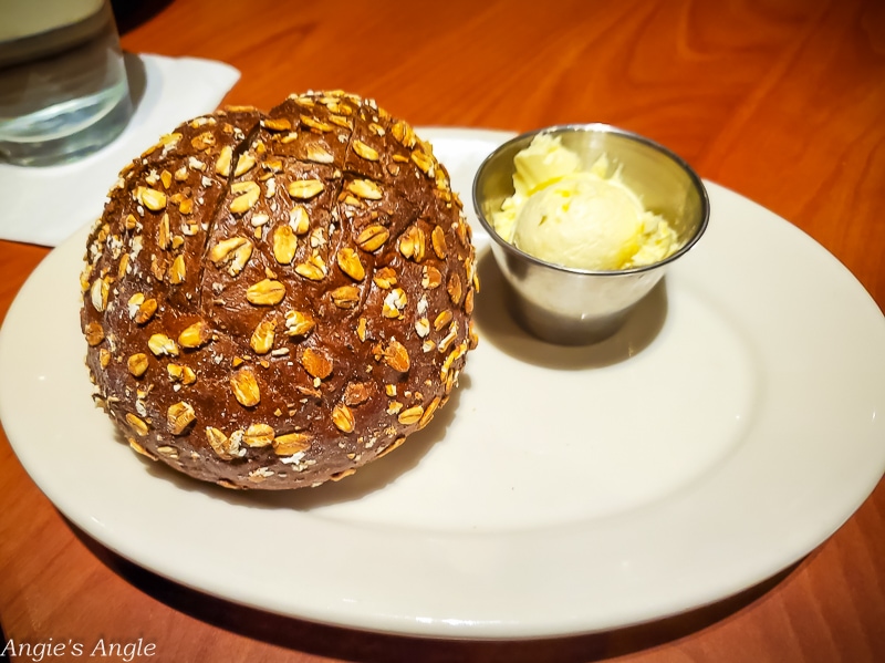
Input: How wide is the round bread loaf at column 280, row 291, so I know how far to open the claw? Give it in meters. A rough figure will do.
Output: Around 0.09 meters
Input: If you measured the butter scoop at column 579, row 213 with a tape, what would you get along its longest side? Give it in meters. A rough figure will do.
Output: Around 0.05 meters
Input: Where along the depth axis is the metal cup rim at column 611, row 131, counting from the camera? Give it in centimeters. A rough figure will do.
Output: Around 28 centimeters
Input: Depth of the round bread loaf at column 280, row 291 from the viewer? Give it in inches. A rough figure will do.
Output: Around 8 inches
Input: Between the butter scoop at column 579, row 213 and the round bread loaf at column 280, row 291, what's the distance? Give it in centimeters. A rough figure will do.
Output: Around 10 centimeters
